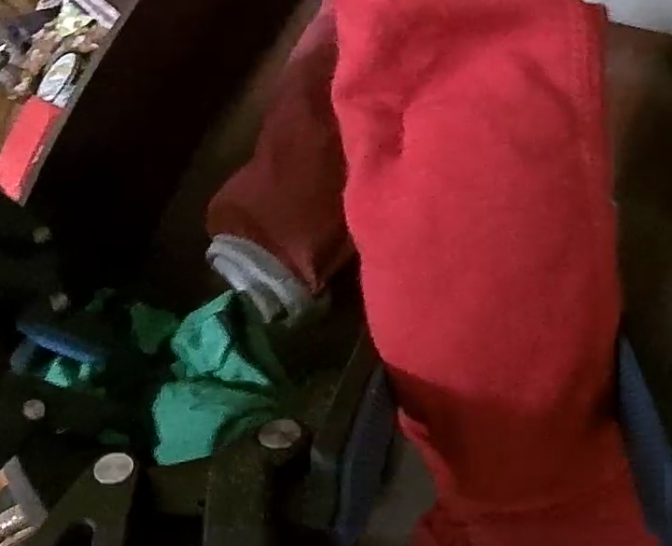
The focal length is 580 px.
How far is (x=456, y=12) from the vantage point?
0.10m

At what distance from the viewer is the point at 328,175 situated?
0.708ft

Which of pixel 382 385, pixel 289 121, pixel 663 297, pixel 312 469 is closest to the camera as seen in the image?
pixel 312 469

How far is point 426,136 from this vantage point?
103 mm

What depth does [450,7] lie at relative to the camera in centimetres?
10.3

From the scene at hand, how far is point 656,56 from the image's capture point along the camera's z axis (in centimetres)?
17.5

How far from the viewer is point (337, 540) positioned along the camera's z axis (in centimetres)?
7.2

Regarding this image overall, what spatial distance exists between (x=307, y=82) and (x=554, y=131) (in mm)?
150

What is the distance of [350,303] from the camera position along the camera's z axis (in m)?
0.23

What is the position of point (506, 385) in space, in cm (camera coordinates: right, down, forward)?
(2.9, 2.1, 9.7)

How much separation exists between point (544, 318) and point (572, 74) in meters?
0.05

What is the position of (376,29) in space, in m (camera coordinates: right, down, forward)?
(0.007, -0.048, 0.108)

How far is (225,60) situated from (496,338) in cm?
25.6

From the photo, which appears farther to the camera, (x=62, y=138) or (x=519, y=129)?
(x=62, y=138)

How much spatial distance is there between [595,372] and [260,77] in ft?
0.85

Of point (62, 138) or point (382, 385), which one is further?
point (62, 138)

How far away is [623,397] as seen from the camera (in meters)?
0.10

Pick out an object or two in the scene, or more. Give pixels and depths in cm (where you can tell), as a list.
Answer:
- grey-white waistband (259, 275): 20.5 cm
- green underwear (206, 374)
